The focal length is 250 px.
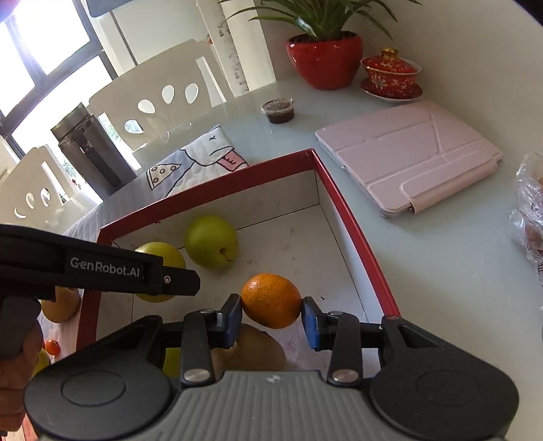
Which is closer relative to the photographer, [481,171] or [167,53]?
[481,171]

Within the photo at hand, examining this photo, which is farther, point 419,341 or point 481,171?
point 481,171

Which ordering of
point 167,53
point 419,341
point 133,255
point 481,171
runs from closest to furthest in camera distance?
point 419,341
point 133,255
point 481,171
point 167,53

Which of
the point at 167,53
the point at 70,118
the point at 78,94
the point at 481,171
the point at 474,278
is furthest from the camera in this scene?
the point at 78,94

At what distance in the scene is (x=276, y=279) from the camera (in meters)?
0.131

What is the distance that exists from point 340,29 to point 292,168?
0.369 meters

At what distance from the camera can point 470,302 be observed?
170 mm

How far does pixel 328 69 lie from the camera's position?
15.42 inches

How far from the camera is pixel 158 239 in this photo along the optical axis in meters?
0.239

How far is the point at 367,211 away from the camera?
0.253 metres

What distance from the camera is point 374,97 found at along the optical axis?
392 millimetres

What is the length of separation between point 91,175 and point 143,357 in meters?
0.393

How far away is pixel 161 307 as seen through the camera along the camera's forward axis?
0.220 meters

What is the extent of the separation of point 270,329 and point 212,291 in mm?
65

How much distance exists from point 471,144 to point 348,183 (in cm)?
21.0

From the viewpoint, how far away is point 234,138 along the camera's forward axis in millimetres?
399

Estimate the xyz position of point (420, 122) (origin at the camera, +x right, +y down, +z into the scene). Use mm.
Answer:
(223, -176, 304)

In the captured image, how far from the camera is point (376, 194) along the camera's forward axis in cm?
24.7

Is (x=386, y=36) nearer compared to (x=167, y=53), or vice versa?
(x=386, y=36)

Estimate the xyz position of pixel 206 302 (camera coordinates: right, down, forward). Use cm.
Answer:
(-5.7, 5.5, 21.3)

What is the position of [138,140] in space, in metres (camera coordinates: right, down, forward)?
(-0.347, -0.261, 0.559)

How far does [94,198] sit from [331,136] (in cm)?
47.4

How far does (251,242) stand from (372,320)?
132 millimetres
